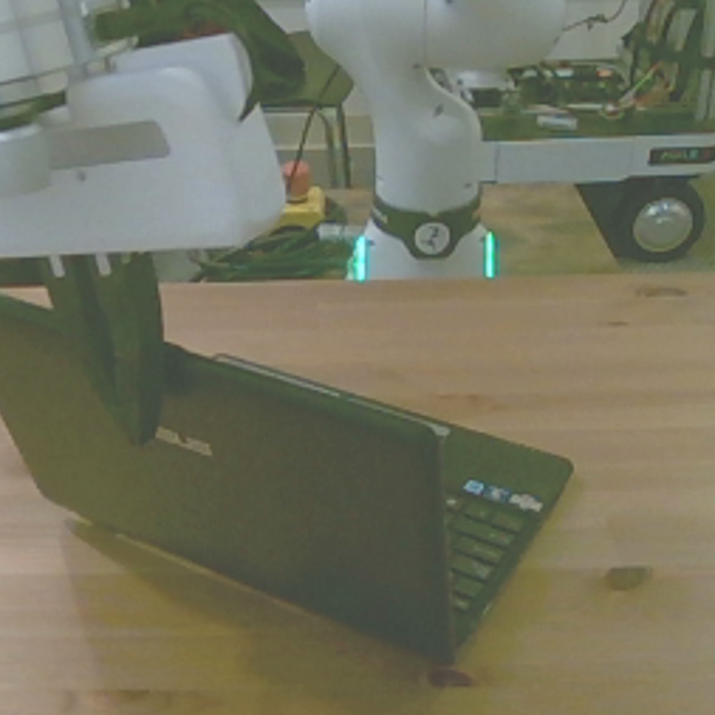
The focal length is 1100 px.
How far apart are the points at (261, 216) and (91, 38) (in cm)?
9.6
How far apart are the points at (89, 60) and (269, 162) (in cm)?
8.1
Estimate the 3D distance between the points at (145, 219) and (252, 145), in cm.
5.5
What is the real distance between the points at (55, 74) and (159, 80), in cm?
5.1
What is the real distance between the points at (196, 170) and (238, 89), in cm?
3.5
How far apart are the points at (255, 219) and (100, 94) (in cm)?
7.8
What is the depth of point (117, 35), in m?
0.430
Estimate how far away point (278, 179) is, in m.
0.438
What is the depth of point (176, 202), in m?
0.435
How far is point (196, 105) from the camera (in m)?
0.411
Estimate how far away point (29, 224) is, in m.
0.480
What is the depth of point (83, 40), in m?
0.427
